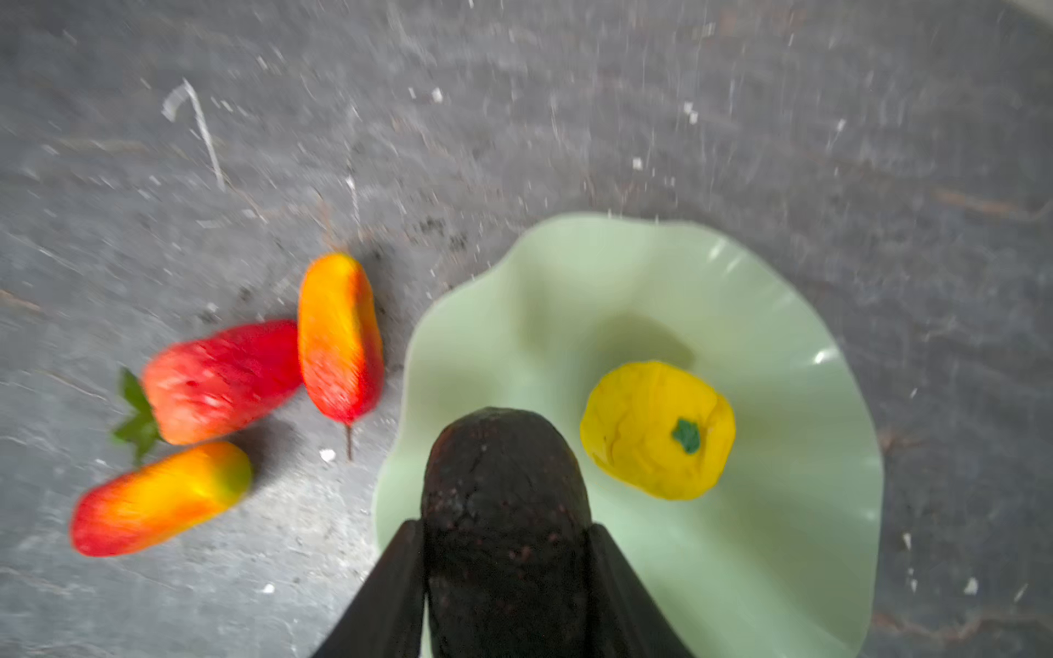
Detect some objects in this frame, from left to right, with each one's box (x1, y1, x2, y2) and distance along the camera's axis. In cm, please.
- red and yellow mango: [70, 441, 252, 557]; 17.2 cm
- red toy strawberry: [114, 320, 302, 463]; 17.6 cm
- red and yellow mango: [298, 253, 384, 426]; 18.5 cm
- light green plate: [375, 214, 882, 658]; 17.7 cm
- yellow toy vegetable: [580, 361, 735, 500]; 16.6 cm

